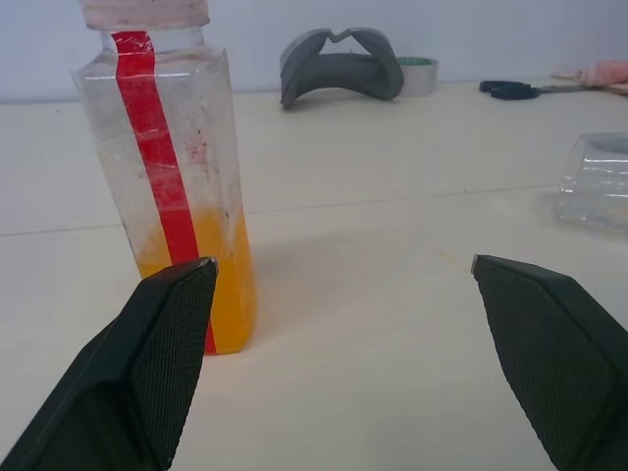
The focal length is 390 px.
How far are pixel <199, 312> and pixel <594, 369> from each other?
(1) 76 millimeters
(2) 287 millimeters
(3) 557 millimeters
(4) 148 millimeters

(1)

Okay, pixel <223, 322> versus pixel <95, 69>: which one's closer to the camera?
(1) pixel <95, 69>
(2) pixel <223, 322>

(1)

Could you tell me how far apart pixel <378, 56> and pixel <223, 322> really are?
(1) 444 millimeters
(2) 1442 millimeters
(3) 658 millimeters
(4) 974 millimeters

(1)

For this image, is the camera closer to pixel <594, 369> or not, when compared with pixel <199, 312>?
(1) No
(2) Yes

(2)

